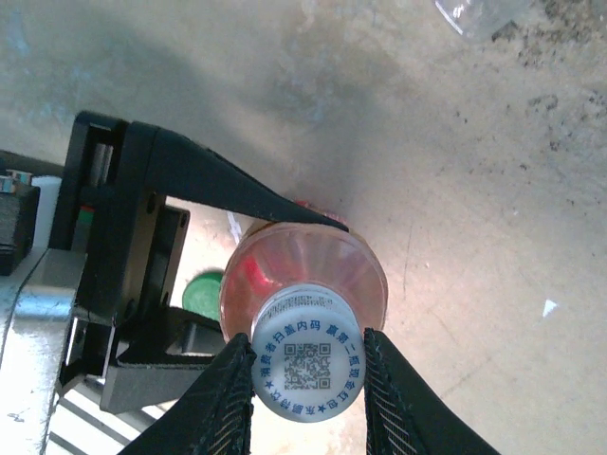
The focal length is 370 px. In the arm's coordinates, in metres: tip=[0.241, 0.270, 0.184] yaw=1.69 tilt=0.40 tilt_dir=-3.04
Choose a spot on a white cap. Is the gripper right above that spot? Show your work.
White cap: at (308, 346)
Spot straight below the gripper: (309, 351)
Gap right in the image ~ -0.001 m
Gap up in the image ~ 0.003 m
Image right, in the arm's axes = (cos(yaw), sin(yaw)) = (cos(1.69), sin(1.69)) = (-0.119, 0.993)
Image up, in the arm's axes = (-sin(yaw), cos(yaw)) = (-0.993, -0.119)
Move = gap right * image right + gap up * image up = -0.001 * (-0.119, 0.993) + 0.003 * (-0.993, -0.119) = (-0.003, -0.001) m
Target = tip + move = (0.241, 0.270) + (-0.003, -0.001) = (0.238, 0.269) m
Distance to move = sqrt((-0.003)**2 + (-0.001)**2) = 0.003 m
Lined up (within 0.02 m)? 0.003 < 0.02, so yes
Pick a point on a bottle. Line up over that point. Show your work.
Bottle: at (332, 299)
Spot straight below the gripper: (309, 351)
Gap right in the image ~ 0.006 m
Gap up in the image ~ 0.013 m
Image right, in the arm's axes = (cos(yaw), sin(yaw)) = (cos(1.69), sin(1.69)) = (-0.119, 0.993)
Image up, in the arm's axes = (-sin(yaw), cos(yaw)) = (-0.993, -0.119)
Move = gap right * image right + gap up * image up = 0.006 * (-0.119, 0.993) + 0.013 * (-0.993, -0.119) = (-0.014, 0.004) m
Target = tip + move = (0.241, 0.270) + (-0.014, 0.004) = (0.227, 0.274) m
Distance to move = sqrt((-0.014)**2 + 0.004**2) = 0.015 m
Lined up before moving (within 0.02 m)? 0.015 < 0.02, so yes
